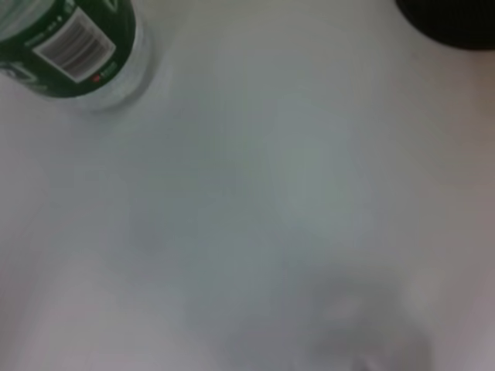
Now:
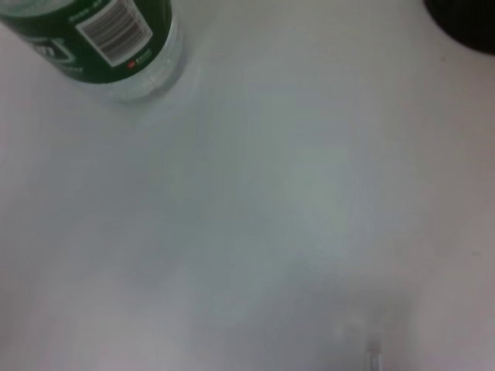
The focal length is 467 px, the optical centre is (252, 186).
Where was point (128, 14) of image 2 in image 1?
[86, 32]
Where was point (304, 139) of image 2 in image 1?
[277, 143]
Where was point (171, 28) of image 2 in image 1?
[136, 38]
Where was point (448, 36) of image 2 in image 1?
[418, 32]
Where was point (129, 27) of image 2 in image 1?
[89, 44]
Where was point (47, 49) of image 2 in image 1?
[8, 72]
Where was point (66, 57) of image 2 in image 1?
[29, 77]
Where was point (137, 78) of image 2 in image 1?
[105, 89]
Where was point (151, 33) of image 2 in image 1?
[113, 47]
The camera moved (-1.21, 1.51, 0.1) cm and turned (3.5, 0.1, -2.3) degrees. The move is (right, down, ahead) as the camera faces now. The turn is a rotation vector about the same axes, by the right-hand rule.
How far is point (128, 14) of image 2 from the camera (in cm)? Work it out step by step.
In image 1: (86, 32)
Lens distortion: small
Without the rotation = (86, 32) rotated by (-3.5, -0.1, 2.3) degrees = (94, 57)
Parallax in y = 57 − 14 = 43 px
Pixels from centre = 57 − 186 = -129 px
Depth = (focal length × move down − pixels from centre × move ahead) ÷ parallax = (467 × 1.51 − (-129) × 0.1) ÷ 43 = (705.17 − (-12.9)) ÷ 43 = 718.07 ÷ 43 = 16.7 cm
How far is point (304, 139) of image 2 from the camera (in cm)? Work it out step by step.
In image 1: (277, 143)
Lens distortion: small
Without the rotation = (277, 143) rotated by (-3.5, -0.1, 2.3) degrees = (277, 173)
Parallax in y = 173 − 139 = 34 px
Pixels from centre = 173 − 186 = -13 px
Depth = (focal length × move down − pixels from centre × move ahead) ÷ parallax = (467 × 1.51 − (-13) × 0.1) ÷ 34 = (705.17 − (-1.3)) ÷ 34 = 706.47 ÷ 34 = 20.8 cm
